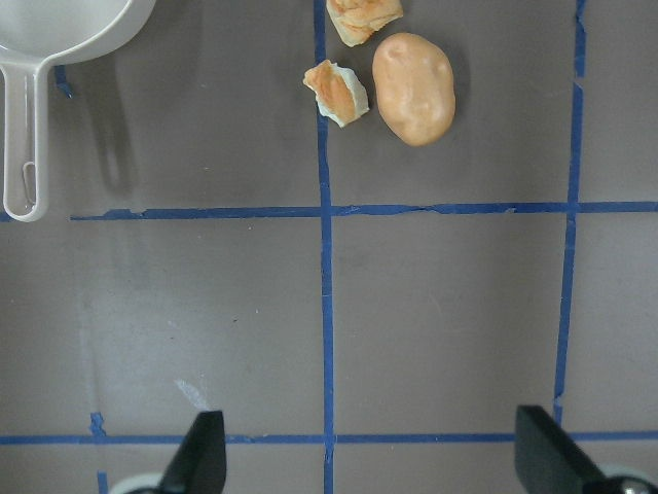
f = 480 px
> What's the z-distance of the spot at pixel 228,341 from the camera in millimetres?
Its depth is about 486 millimeters.
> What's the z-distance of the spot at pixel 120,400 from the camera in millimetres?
Its depth is about 498 millimeters.
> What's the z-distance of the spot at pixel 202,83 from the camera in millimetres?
Its depth is about 443 millimeters.
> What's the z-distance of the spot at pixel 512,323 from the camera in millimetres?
Its depth is about 478 millimeters.
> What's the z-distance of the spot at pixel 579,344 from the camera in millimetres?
Its depth is about 480 millimeters.
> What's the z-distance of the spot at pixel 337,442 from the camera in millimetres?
Its depth is about 503 millimeters.
